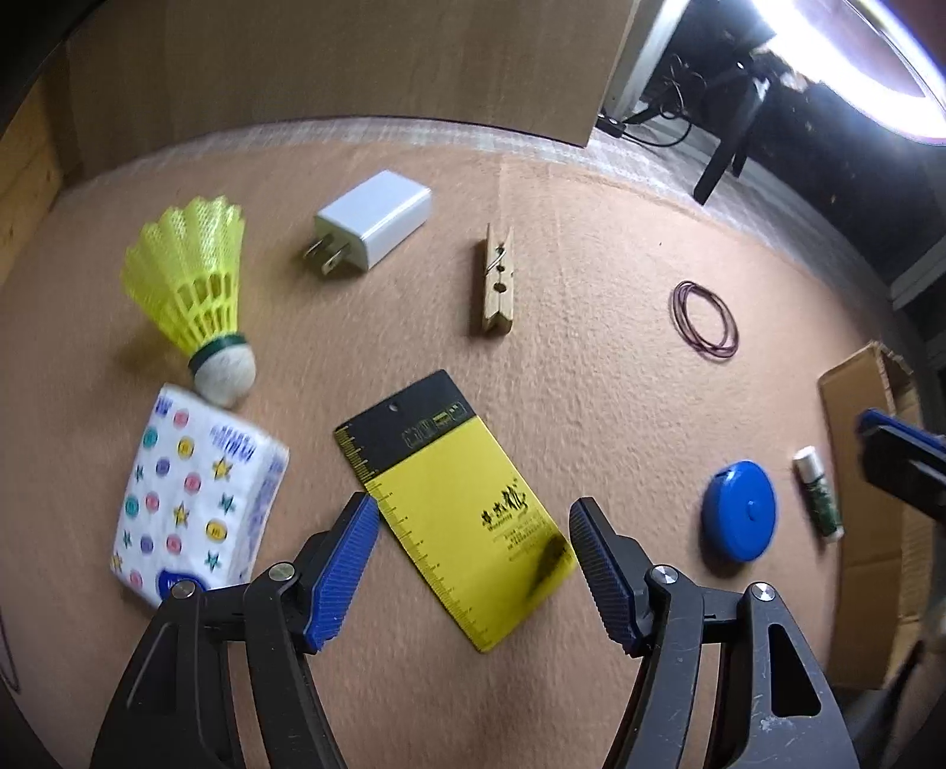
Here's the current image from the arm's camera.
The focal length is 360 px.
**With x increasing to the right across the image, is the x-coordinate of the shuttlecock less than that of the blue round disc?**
yes

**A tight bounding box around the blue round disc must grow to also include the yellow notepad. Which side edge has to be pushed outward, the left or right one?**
left

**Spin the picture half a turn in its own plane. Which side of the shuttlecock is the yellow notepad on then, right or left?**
left

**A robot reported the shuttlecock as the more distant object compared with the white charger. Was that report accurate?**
no

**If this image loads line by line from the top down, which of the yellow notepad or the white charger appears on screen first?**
the white charger

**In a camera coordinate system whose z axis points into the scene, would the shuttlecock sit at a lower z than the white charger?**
yes

